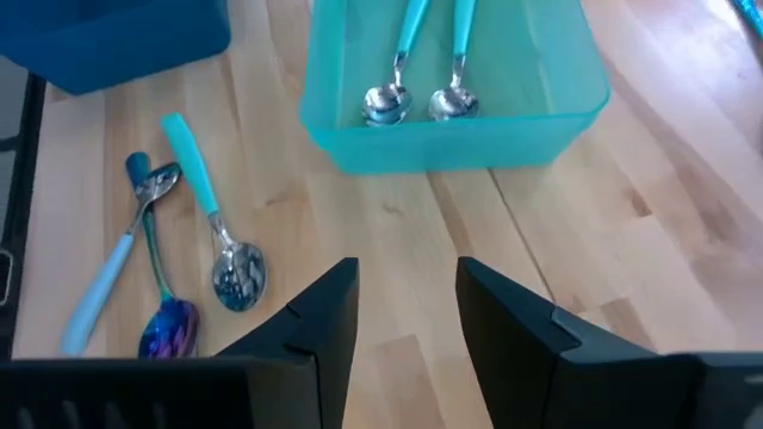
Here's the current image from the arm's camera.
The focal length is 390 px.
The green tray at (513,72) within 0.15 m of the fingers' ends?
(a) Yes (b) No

b

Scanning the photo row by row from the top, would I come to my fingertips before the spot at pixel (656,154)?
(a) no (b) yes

a

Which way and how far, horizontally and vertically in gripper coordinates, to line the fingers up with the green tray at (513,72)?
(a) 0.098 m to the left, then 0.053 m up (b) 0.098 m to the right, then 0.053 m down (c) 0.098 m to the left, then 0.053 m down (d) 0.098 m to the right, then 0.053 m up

d

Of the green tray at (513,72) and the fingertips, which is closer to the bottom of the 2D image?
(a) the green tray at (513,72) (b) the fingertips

b

